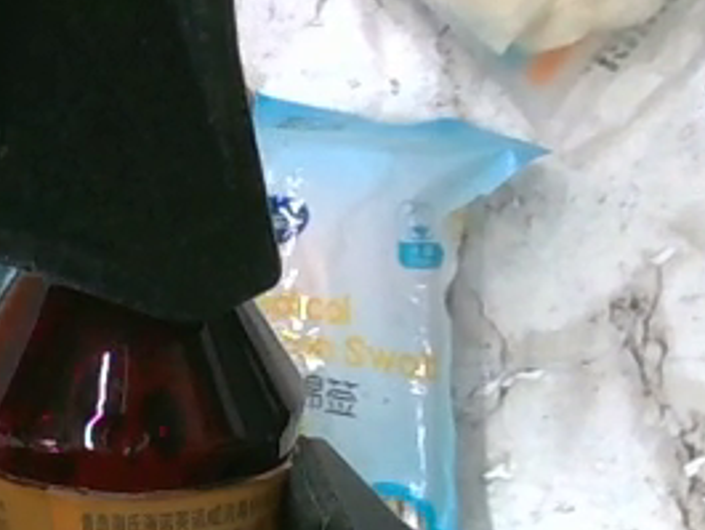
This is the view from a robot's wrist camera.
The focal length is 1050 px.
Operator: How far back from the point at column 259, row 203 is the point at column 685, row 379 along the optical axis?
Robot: about 18.0 centimetres
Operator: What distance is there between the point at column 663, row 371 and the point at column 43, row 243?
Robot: about 22.4 centimetres
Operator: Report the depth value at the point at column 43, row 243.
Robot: about 9.2 centimetres
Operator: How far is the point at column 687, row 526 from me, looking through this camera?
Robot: about 28.3 centimetres
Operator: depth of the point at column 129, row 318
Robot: about 11.0 centimetres
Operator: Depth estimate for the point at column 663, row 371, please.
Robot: about 28.6 centimetres
